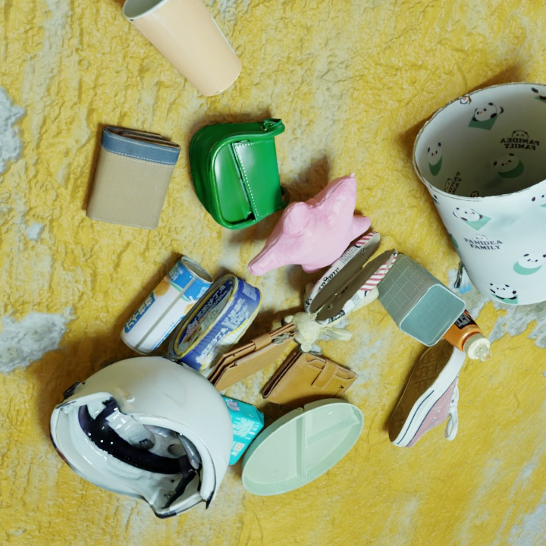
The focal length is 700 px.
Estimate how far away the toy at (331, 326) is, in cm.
105.3
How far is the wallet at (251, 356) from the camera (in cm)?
99.5
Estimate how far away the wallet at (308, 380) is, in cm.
113.1
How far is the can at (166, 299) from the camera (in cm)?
92.5
